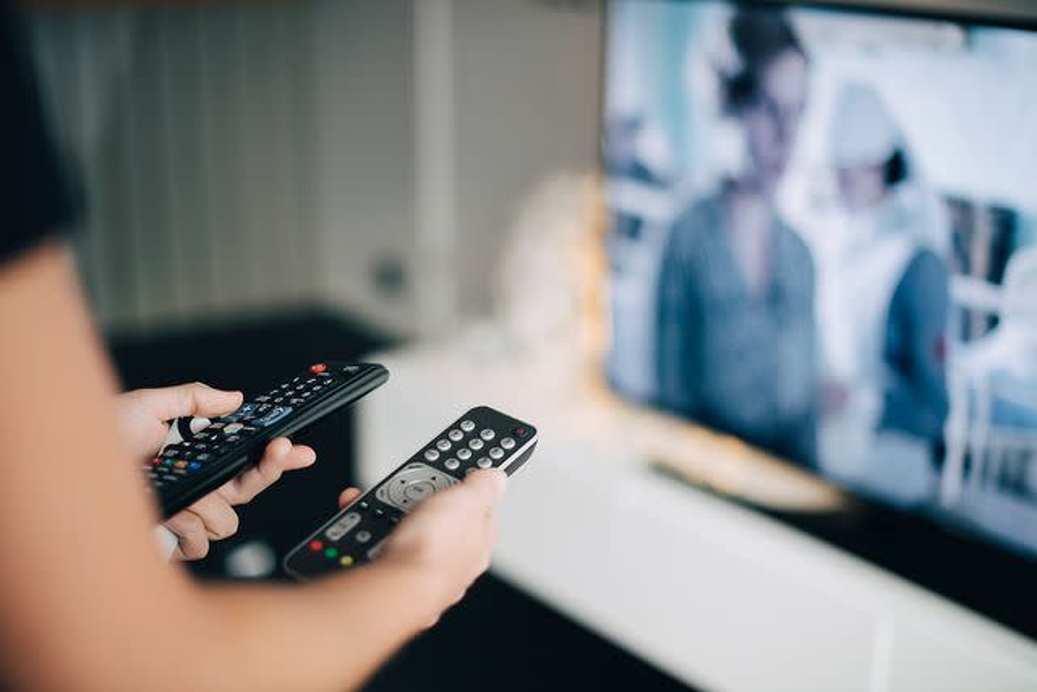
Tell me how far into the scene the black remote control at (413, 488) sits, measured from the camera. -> roughly 880 mm
